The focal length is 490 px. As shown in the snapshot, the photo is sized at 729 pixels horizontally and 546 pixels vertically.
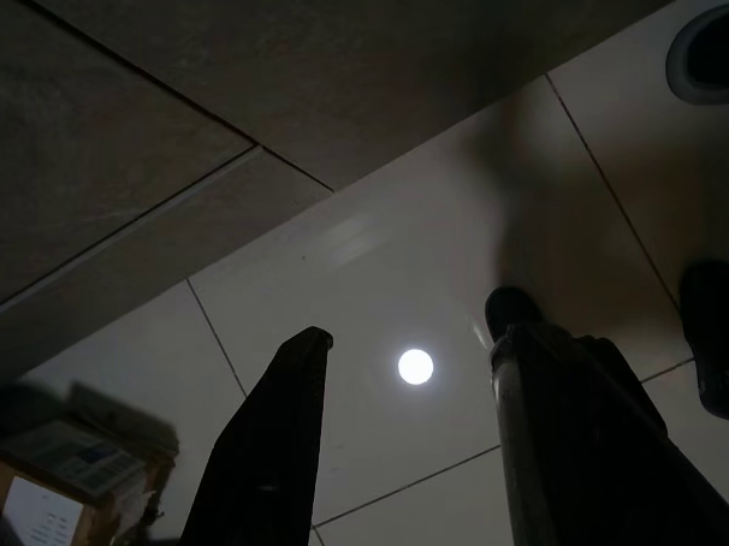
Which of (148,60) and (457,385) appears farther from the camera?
(457,385)

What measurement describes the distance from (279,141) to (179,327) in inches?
18.41

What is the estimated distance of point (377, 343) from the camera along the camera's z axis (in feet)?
2.222

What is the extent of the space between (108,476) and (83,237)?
1.460ft

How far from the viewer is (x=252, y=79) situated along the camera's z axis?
27.7cm

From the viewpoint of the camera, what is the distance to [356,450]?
27.51 inches

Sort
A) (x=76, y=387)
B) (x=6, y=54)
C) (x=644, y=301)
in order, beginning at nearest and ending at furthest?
(x=6, y=54), (x=644, y=301), (x=76, y=387)

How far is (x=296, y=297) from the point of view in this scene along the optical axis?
27.32 inches

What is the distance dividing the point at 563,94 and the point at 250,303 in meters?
0.506

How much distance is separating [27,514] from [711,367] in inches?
34.48

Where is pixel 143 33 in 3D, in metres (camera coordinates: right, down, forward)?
(-0.093, -0.101, 0.204)

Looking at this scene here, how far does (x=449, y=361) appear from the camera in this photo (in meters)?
0.661

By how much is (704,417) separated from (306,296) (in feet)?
1.790

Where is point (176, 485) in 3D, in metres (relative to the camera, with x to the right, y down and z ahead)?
(-0.296, 0.334, 0.766)

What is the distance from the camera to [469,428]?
2.185 ft

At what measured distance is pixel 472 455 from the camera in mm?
666

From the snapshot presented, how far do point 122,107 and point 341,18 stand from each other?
4.87 inches

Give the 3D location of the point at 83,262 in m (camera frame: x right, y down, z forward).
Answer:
(-0.241, -0.009, 0.419)

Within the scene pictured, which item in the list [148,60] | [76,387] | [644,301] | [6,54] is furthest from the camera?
[76,387]

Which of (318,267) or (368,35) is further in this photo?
(318,267)

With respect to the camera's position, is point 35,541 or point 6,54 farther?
point 35,541

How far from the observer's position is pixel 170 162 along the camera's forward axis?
1.072ft

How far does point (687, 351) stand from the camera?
60.9 centimetres
